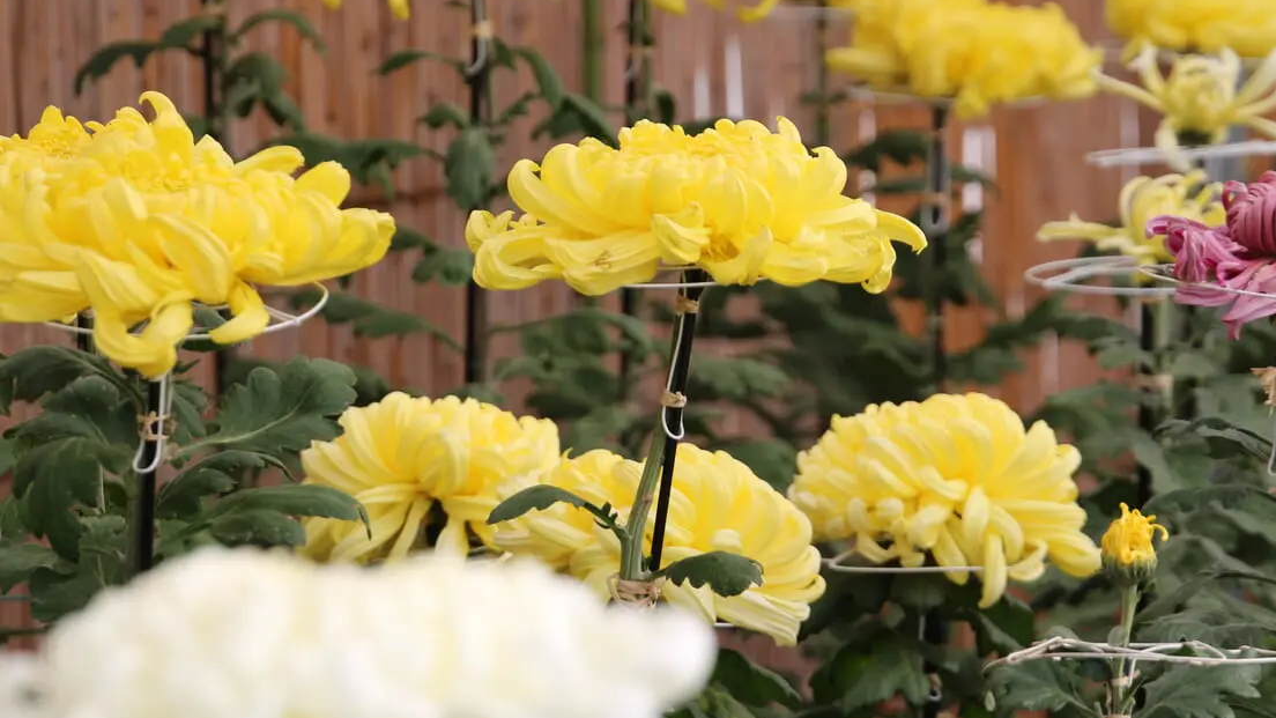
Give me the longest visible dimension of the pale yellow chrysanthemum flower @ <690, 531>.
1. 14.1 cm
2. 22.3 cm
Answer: 1.
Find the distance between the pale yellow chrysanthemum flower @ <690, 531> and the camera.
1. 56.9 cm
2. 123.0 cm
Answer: 2.
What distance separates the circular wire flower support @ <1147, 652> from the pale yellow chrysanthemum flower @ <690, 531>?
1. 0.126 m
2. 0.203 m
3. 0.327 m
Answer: 2.
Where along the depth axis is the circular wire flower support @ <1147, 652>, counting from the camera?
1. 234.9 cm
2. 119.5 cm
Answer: 2.
